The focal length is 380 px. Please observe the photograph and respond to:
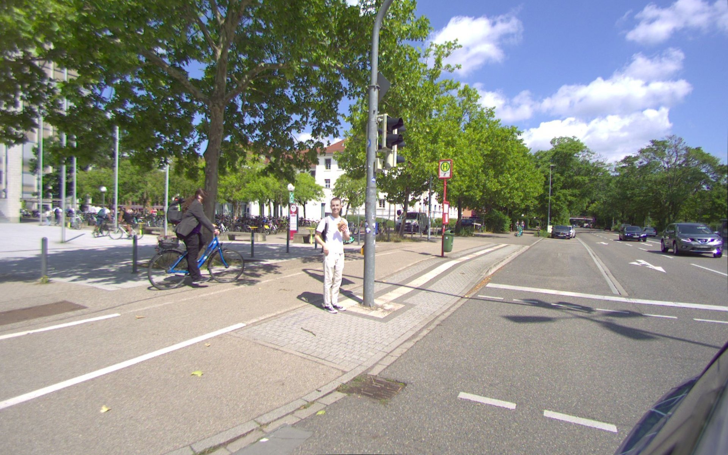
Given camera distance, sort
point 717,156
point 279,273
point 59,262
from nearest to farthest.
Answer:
point 279,273
point 59,262
point 717,156

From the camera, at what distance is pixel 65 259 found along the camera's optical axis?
1139 centimetres

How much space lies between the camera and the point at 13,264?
34.4ft

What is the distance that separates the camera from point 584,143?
201 feet

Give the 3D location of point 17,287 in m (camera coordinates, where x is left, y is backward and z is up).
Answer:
(5.96, -6.58, -1.09)

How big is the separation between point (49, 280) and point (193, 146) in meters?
7.30

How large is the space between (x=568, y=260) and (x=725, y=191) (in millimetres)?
67934

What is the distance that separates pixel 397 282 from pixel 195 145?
929 centimetres

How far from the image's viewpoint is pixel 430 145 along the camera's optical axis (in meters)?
19.1

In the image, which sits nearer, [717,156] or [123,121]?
[123,121]

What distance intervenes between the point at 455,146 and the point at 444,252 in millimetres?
8346

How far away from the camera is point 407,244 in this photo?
1741 centimetres

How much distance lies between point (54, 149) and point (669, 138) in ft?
253

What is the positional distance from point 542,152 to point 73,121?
69.2 m

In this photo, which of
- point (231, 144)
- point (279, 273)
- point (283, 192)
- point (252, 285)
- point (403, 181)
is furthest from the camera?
point (283, 192)

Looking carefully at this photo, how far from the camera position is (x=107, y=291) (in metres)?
6.40

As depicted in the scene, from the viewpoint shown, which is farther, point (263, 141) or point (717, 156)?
point (717, 156)

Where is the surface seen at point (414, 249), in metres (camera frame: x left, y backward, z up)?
(-2.23, -15.09, -1.01)

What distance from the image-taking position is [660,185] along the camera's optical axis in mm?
62930

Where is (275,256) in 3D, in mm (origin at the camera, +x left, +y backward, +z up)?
(2573, -11522, -993)

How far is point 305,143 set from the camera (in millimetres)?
12457

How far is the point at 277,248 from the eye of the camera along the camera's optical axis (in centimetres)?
1507

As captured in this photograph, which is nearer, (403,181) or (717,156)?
(403,181)
